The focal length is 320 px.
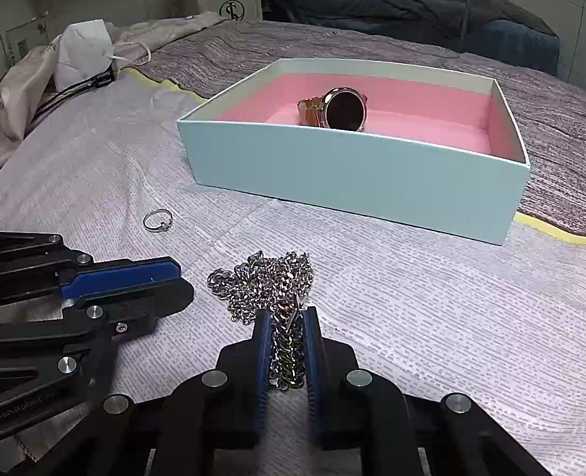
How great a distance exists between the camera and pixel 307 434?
9.6 centimetres

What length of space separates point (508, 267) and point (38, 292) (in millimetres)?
228

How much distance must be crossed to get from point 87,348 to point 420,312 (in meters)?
0.13

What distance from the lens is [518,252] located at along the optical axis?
138 millimetres

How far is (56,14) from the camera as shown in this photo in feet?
3.77

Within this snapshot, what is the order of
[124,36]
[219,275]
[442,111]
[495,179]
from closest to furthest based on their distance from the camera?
[495,179] < [219,275] < [442,111] < [124,36]

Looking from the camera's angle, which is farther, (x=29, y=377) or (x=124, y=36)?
(x=124, y=36)

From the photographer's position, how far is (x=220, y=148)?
0.601 ft

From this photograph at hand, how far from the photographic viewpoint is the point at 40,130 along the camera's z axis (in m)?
0.30

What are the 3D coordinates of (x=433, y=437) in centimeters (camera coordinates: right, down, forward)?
(3.4, 4.9, 6.3)

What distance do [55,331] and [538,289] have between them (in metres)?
0.20

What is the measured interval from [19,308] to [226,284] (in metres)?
0.14

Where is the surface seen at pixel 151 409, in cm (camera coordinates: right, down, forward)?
(-3.7, 4.5, 7.0)

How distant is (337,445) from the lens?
0.07 m

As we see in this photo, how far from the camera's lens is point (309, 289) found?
14.0cm

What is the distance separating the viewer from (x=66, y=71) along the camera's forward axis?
374mm

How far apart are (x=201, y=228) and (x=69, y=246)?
93mm

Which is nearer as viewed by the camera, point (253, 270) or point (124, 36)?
point (253, 270)

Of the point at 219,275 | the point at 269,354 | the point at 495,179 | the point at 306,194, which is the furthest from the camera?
the point at 306,194

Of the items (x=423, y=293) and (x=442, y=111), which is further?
(x=442, y=111)

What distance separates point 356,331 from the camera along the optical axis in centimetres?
12.4

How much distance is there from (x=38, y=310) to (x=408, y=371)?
19.7cm

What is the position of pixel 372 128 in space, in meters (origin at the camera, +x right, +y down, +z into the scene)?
(0.065, -0.089, 0.247)
